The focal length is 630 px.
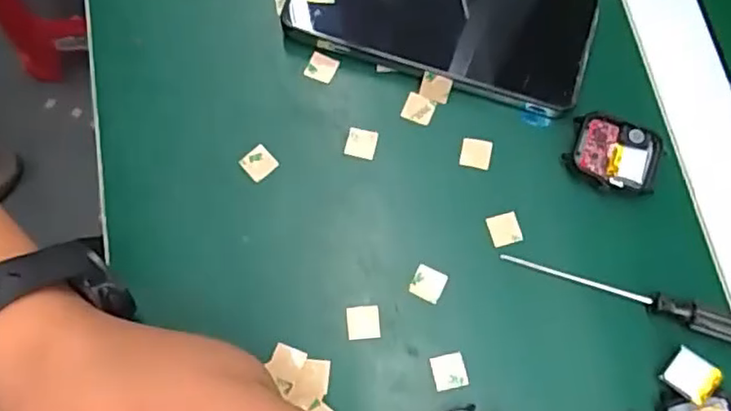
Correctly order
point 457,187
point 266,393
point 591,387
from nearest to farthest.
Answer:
1. point 266,393
2. point 591,387
3. point 457,187

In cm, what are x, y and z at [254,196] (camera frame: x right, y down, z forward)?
(-5.7, -0.5, 32.6)

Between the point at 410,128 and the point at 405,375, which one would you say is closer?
the point at 405,375

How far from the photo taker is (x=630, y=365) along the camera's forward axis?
30.0cm

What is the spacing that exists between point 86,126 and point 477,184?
3.239 feet

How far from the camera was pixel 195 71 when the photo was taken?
34.1 centimetres

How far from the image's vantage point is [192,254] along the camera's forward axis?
1.027ft

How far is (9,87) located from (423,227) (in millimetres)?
1080

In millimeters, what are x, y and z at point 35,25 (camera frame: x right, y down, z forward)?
(-547, -298, 1047)

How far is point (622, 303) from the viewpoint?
0.308 meters

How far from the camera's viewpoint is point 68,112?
3.689 feet

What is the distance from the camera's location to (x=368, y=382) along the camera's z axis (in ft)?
0.981

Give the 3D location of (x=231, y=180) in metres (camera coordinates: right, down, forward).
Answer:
(-0.069, -0.013, 0.327)

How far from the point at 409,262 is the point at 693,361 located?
13.8 centimetres

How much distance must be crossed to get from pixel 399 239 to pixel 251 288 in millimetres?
77

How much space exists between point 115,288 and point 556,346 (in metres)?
0.206

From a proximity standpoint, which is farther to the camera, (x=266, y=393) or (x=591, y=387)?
(x=591, y=387)

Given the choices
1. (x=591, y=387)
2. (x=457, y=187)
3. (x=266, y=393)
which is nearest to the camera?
(x=266, y=393)

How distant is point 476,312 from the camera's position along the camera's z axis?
0.309 m

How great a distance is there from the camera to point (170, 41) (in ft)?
1.143

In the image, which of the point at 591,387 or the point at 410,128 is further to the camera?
the point at 410,128

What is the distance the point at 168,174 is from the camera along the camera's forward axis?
1.073 ft

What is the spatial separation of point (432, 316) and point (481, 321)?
0.079 feet
